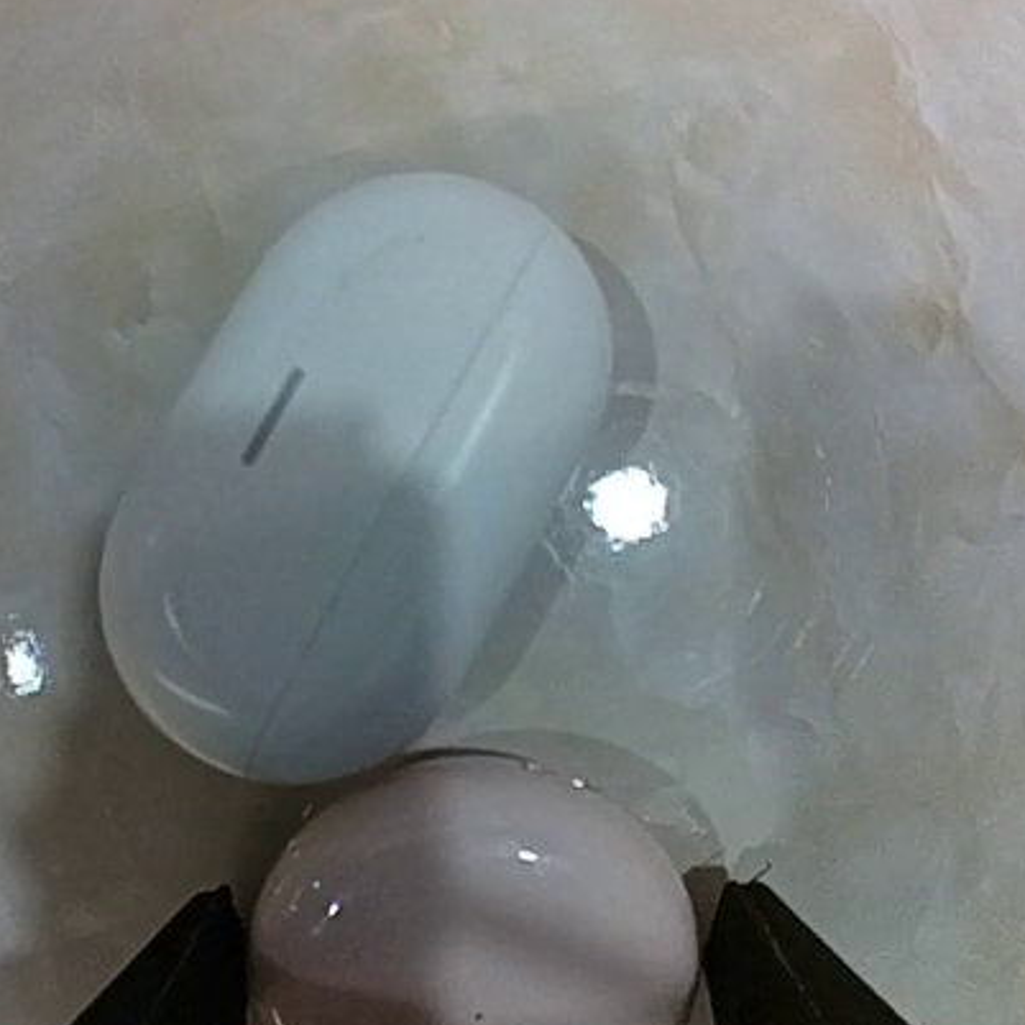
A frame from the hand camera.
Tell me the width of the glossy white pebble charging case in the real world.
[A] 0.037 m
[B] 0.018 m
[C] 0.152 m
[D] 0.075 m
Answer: [A]
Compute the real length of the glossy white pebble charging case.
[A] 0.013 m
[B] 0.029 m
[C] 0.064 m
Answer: [C]
